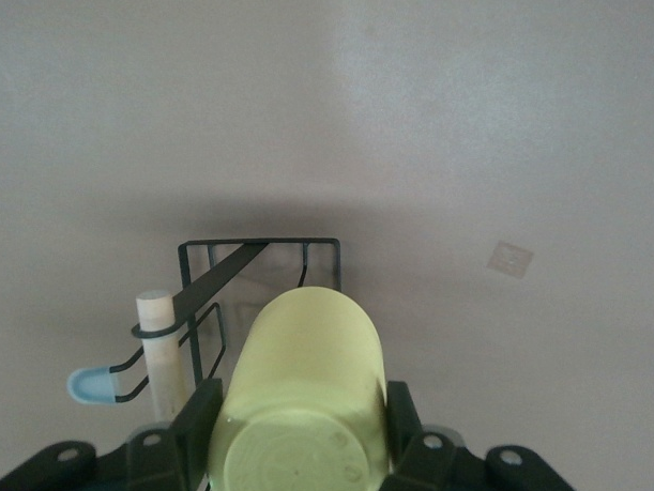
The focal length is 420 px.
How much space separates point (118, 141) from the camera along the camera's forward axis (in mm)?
333

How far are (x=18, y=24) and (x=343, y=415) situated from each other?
38.2 centimetres

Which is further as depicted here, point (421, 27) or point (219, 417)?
point (421, 27)

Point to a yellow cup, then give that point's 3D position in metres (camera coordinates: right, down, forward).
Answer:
[304, 399], at (-0.007, 0.046, 0.122)

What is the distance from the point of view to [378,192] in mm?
321

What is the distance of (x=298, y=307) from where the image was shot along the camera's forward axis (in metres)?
0.188

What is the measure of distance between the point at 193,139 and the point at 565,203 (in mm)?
290

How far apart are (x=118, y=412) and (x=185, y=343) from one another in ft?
0.347

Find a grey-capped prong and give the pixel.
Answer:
(91, 386)

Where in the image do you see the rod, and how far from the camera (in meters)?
[161,344], 0.170 meters

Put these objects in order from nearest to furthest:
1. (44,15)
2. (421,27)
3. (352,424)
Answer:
(352,424), (421,27), (44,15)

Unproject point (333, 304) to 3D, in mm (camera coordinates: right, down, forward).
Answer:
(3, 28, 194)

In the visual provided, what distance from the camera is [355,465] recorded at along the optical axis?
12.2 centimetres

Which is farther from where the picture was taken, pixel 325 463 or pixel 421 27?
pixel 421 27

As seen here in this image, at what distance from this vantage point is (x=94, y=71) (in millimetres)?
323

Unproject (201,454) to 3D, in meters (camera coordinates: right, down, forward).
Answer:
(-0.039, 0.065, 0.128)

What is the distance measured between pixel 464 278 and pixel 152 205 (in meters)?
0.260

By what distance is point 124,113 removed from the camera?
328 millimetres

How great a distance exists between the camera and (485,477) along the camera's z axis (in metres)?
0.102

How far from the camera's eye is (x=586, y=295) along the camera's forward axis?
321 mm
